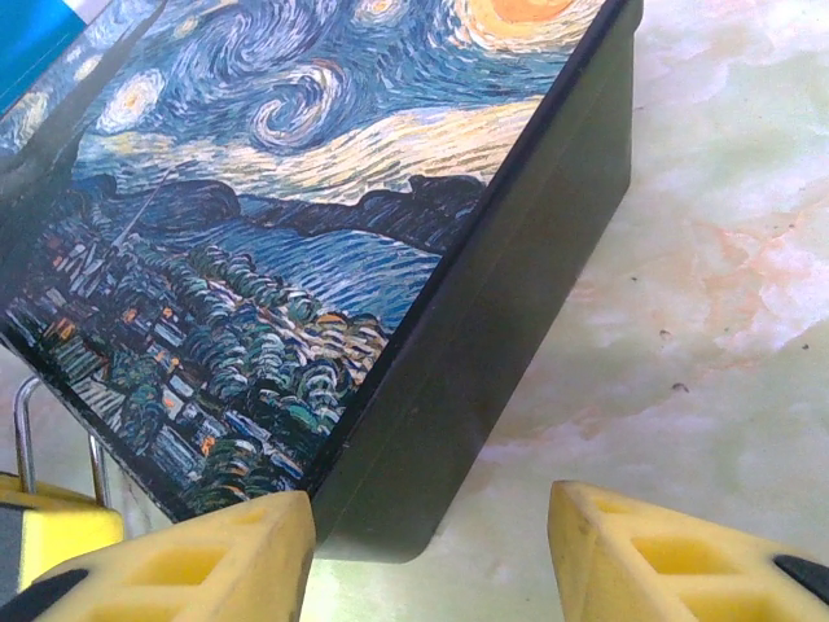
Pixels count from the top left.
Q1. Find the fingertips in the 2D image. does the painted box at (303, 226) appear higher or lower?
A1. higher

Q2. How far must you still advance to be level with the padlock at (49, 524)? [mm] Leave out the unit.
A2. 35

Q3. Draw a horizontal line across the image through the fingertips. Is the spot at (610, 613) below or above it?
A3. below

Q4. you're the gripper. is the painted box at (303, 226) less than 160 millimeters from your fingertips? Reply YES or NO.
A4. YES

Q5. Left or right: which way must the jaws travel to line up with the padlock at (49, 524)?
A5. left

